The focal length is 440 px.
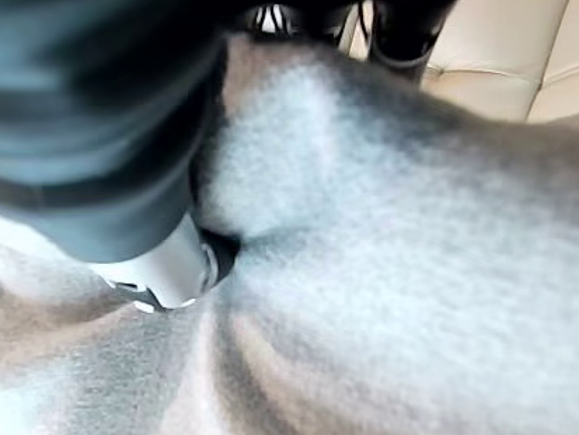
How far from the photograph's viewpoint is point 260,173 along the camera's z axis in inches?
3.60

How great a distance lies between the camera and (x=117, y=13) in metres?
0.06

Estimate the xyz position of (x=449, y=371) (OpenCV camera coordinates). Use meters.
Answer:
(0.030, 0.030, 0.091)

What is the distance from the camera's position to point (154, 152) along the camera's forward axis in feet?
0.24

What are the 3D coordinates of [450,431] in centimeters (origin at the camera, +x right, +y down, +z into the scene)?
(3.1, 4.3, 9.3)

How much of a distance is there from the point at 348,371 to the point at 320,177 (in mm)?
43

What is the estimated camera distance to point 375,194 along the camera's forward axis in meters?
0.09

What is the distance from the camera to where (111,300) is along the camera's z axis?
0.383 feet

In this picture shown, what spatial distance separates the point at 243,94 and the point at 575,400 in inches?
3.15

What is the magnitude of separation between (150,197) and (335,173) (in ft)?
0.12

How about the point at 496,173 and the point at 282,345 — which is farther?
the point at 282,345

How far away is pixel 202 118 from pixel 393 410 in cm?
7.1

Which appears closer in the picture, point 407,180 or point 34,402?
point 407,180

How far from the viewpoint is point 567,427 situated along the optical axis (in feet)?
0.28

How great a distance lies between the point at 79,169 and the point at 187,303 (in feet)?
0.17

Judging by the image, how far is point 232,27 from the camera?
0.08m

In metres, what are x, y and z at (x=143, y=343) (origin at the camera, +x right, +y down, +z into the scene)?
(-0.039, 0.034, 0.112)

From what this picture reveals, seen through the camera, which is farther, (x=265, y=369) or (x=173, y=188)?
(x=265, y=369)

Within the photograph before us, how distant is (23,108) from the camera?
0.182ft

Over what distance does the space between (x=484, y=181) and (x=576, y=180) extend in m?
0.01

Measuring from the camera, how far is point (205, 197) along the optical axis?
3.83 inches
